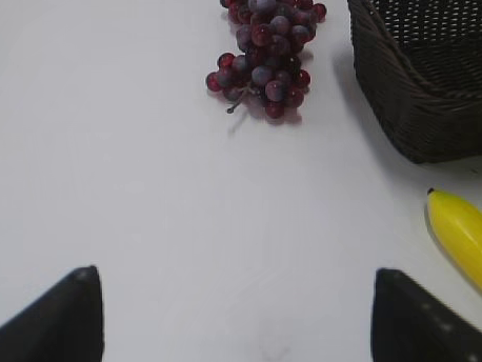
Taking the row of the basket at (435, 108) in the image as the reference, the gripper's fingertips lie below it.
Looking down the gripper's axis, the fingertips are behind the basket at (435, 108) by 241 millimeters.
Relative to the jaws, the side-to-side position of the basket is 136 millimeters right.
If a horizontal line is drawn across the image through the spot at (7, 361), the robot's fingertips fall above it.
